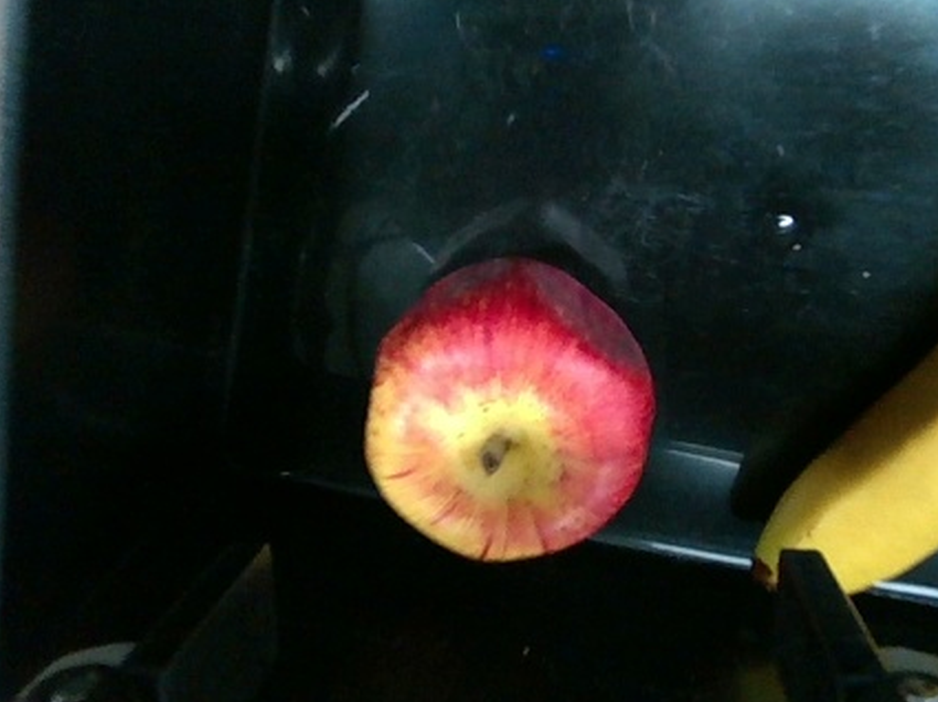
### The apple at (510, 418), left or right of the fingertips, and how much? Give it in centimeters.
left 0.5

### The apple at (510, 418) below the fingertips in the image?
no

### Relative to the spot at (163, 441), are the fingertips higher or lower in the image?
lower

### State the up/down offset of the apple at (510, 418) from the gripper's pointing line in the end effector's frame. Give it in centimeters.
up 2.8

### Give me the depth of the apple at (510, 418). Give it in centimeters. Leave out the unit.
18.8

